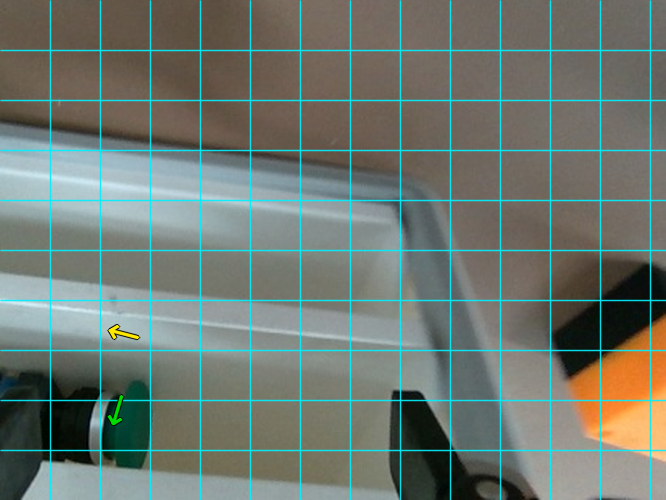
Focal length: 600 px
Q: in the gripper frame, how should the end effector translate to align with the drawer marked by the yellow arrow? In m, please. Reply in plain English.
Jog 0.043 metres left and 0.007 metres up.
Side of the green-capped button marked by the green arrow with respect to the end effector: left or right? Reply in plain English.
Going by the photo, left.
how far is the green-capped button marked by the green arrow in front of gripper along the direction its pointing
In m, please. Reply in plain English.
Roughly 0.070 metres ahead of the tips.
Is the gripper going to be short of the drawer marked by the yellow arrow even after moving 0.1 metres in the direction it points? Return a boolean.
false
